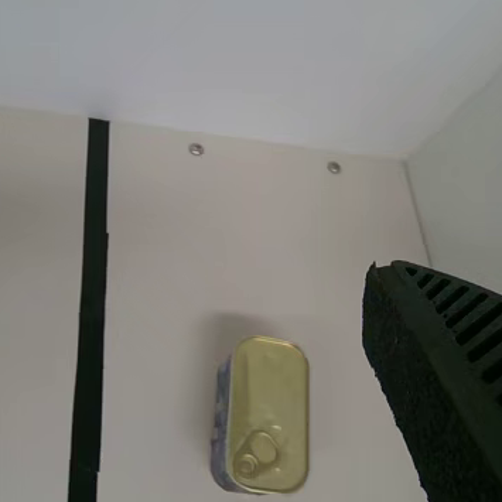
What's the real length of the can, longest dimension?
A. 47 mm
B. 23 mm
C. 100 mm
C
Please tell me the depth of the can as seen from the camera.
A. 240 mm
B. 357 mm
B
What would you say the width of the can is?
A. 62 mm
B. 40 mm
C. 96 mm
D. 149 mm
A
